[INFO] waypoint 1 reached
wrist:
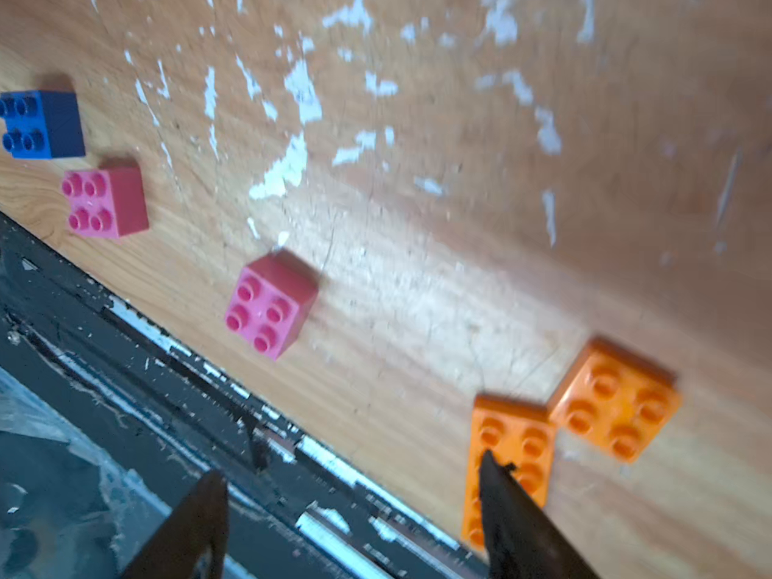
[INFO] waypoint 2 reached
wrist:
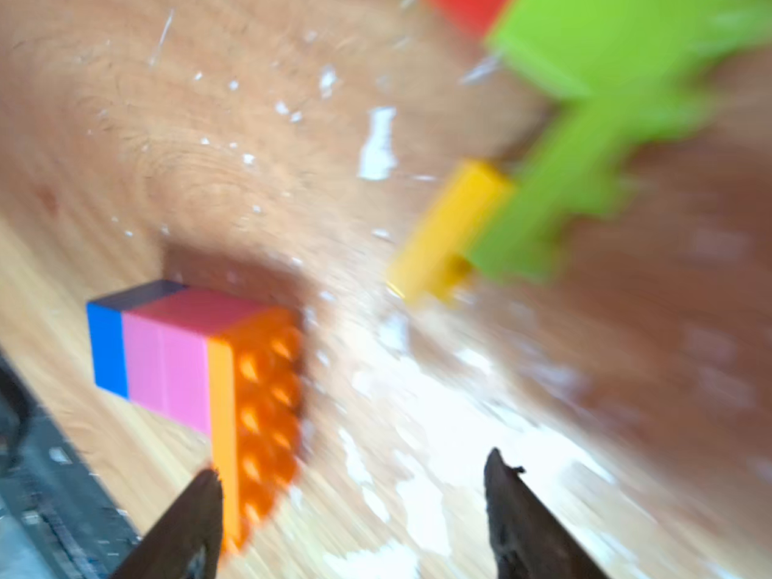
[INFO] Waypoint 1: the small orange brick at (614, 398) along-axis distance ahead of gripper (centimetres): 4.9
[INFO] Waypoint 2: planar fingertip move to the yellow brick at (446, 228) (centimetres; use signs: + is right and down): (1.9, -5.4)
